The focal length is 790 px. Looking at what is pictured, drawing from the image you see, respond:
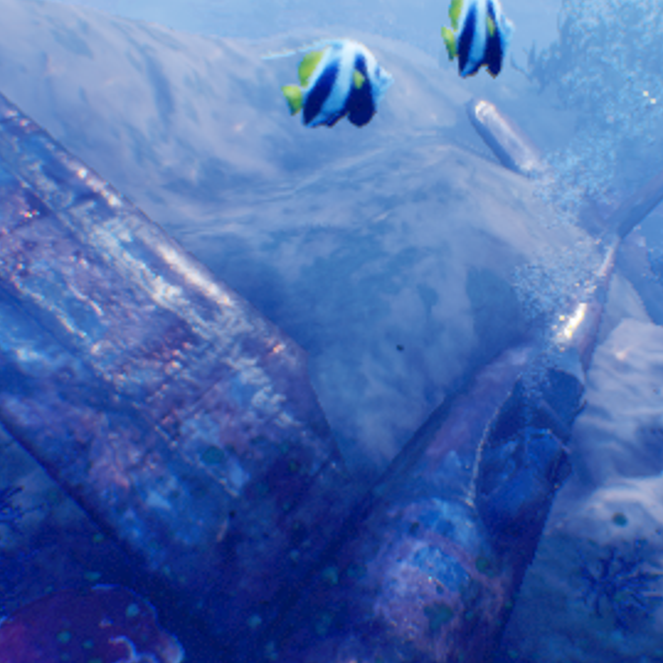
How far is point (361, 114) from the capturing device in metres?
4.51

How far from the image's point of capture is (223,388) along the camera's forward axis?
6710 mm

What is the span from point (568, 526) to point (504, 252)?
9.43 ft

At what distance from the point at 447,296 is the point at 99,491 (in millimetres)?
3788

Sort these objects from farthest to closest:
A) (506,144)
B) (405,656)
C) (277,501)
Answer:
(506,144) → (277,501) → (405,656)

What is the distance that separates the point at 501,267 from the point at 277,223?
247 centimetres

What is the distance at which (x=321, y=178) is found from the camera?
923 cm

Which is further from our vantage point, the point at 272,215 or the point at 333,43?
the point at 272,215

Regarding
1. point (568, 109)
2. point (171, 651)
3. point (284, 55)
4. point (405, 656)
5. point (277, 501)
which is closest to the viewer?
point (405, 656)

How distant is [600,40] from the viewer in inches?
569

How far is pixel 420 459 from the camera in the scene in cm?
638

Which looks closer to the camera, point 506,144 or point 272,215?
point 272,215

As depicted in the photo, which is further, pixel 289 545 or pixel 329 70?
pixel 289 545

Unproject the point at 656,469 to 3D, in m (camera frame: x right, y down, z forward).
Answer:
(3.08, 1.28, 7.19)

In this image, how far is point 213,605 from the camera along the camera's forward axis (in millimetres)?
5708

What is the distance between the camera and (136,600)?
559 cm

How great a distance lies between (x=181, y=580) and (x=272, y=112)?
7.39 meters

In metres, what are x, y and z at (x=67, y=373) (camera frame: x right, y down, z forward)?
(-1.81, 0.26, 5.92)

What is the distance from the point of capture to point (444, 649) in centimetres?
502

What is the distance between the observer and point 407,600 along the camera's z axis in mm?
5148

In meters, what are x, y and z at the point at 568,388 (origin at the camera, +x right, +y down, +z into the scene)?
(2.37, 0.54, 7.60)

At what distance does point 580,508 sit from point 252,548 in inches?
112

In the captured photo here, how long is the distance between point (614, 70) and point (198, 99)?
8.54m
